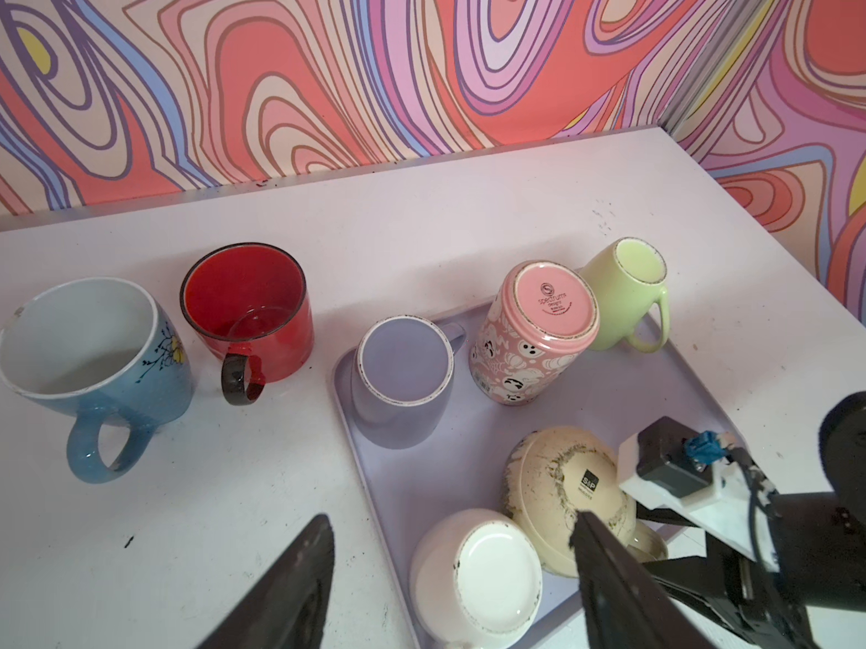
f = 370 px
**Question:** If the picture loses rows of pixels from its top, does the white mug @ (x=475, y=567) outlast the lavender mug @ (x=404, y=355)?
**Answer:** Yes.

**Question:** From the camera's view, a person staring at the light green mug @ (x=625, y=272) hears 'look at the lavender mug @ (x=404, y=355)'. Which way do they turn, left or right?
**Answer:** Left.

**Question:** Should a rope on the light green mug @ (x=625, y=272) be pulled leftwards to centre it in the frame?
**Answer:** Yes.

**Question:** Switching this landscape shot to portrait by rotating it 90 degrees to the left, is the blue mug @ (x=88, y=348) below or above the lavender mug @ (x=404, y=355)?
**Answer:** Below.

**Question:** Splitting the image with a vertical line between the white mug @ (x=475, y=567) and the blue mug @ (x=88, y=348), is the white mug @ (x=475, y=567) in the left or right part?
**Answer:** Right.

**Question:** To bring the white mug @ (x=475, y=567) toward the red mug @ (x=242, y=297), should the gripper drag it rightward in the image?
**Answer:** No.

